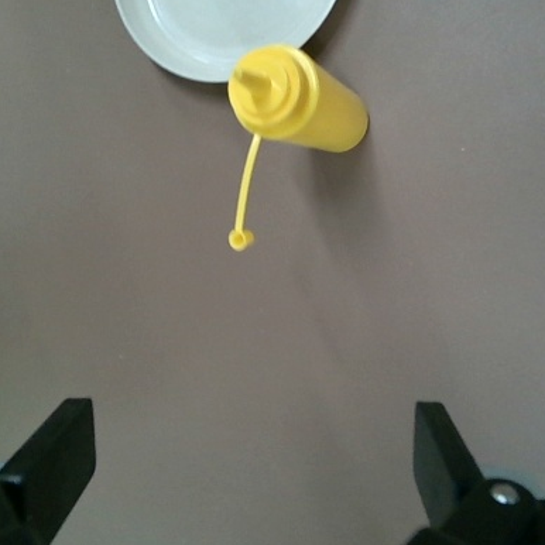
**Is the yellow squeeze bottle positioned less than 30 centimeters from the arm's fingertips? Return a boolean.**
true

